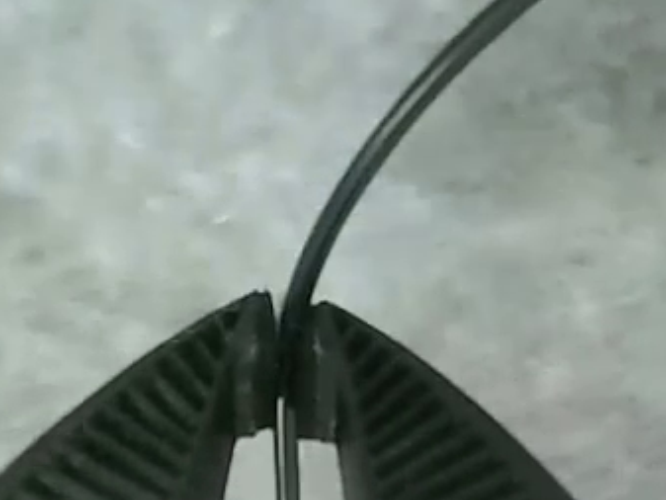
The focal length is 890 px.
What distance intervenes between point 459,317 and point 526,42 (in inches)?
2.07

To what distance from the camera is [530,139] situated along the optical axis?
14.2 centimetres

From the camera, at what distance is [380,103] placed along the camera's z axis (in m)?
0.140

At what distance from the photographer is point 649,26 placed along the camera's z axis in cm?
13.2

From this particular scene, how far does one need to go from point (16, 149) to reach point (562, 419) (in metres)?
0.111

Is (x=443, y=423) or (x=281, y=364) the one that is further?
(x=281, y=364)

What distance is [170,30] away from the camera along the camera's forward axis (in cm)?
13.6

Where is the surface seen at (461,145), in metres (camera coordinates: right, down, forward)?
(0.021, -0.017, 0.144)

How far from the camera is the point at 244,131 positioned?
14.4 cm

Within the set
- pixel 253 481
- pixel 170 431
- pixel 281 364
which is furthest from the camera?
pixel 253 481

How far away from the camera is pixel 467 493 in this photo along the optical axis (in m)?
0.094

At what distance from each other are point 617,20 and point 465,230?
1.68 inches

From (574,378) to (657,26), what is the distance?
0.068 m

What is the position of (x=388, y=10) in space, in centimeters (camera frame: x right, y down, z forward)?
(0.8, -3.6, 13.2)

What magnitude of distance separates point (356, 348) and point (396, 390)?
0.035 ft

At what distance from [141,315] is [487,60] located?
78 mm

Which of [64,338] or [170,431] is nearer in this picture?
[170,431]

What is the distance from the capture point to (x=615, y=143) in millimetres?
142

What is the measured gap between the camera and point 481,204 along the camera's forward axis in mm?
149

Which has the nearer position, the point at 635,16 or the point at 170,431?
the point at 170,431

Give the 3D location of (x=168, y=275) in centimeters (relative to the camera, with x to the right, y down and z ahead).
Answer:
(-2.9, 0.4, 16.0)

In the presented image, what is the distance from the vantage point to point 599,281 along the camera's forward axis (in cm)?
15.6

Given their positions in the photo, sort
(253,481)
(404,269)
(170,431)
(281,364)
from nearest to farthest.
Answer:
(170,431)
(281,364)
(404,269)
(253,481)
